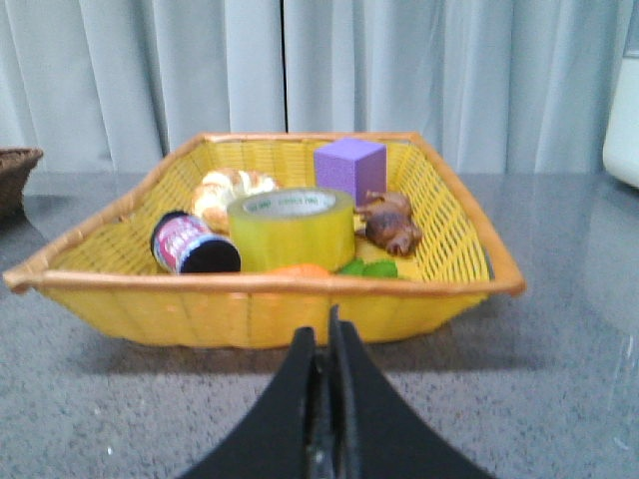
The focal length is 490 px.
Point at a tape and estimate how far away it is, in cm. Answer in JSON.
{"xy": [287, 227], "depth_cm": 37.9}
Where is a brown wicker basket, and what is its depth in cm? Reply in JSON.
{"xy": [18, 162], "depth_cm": 55.8}
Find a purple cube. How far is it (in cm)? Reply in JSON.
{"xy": [351, 164], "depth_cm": 51.8}
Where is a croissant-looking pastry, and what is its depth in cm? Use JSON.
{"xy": [223, 185], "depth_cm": 50.7}
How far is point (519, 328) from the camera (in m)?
0.339
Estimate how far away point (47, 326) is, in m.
0.355
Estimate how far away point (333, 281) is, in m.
0.267
